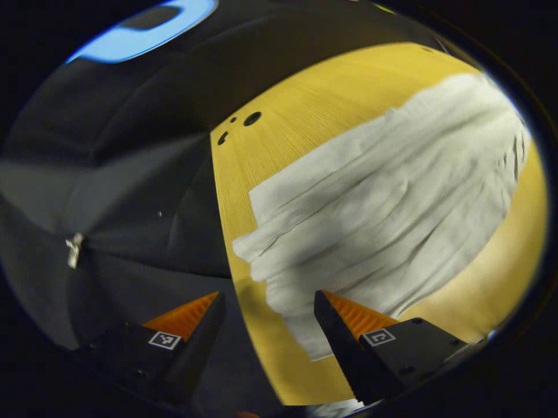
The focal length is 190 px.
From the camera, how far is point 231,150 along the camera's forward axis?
382 mm

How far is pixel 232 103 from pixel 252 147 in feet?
0.880

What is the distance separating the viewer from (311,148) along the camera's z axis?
0.264 metres

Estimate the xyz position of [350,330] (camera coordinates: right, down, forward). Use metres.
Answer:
(0.040, 0.073, 0.073)

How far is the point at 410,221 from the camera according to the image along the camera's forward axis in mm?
145

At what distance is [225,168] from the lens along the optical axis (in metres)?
0.357

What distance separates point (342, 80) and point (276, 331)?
53.4 centimetres

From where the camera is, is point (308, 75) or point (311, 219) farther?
point (308, 75)

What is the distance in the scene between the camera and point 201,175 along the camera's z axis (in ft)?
1.903

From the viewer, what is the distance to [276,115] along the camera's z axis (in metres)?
0.363

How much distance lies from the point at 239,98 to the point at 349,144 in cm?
41.4

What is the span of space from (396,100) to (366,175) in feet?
0.641

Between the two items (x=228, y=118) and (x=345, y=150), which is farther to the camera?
(x=228, y=118)

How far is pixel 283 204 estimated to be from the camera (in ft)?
0.781

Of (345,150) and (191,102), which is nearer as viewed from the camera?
(345,150)

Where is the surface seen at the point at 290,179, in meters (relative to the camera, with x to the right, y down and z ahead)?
(0.017, -0.046, 0.252)

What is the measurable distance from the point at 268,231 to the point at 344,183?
112 mm

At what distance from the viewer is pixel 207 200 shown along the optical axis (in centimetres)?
57.0

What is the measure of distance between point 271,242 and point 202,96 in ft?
1.535

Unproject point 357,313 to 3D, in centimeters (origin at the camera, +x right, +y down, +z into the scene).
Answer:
(5.0, 7.3, 9.1)

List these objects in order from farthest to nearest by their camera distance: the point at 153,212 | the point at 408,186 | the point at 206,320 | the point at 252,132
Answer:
the point at 153,212, the point at 252,132, the point at 408,186, the point at 206,320

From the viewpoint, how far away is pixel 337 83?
1.046ft

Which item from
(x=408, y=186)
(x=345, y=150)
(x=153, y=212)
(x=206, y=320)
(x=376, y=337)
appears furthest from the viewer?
(x=153, y=212)
